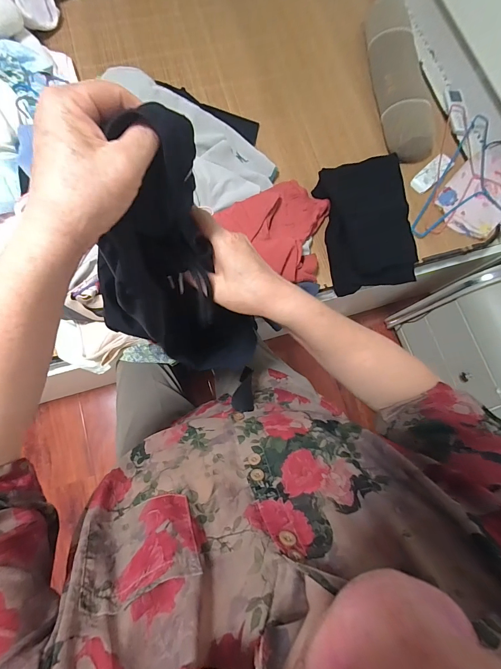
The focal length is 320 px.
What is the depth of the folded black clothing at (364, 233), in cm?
82.7
